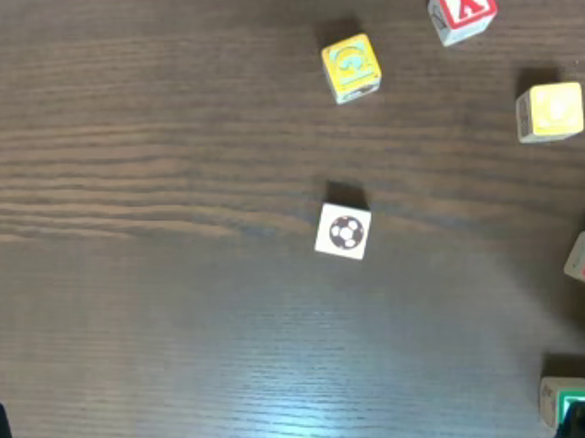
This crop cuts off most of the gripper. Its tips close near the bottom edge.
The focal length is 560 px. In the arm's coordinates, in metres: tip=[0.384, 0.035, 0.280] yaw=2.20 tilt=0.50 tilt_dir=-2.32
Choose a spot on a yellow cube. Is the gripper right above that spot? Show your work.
Yellow cube: at (352, 69)
Going straight down, the gripper lands at: (321, 300)
Gap right in the picture ≈ 0.020 m
Gap up in the picture ≈ 0.147 m
Picture right, in the arm's axes = (cos(yaw), sin(yaw)) = (cos(2.20), sin(2.20)) = (-0.589, 0.808)
Picture up, in the arm's axes = (-sin(yaw), cos(yaw)) = (-0.808, -0.589)
Move = gap right * picture right + gap up * picture up = 0.020 * (-0.589, 0.808) + 0.147 * (-0.808, -0.589) = (-0.131, -0.070) m
New position = tip + move = (0.384, 0.035) + (-0.131, -0.070) = (0.253, -0.035) m
Length of the move = sqrt((-0.131)^2 + (-0.070)^2) = 0.149 m
Lined up (within 0.02 m)? 0.149 >= 0.02, so no
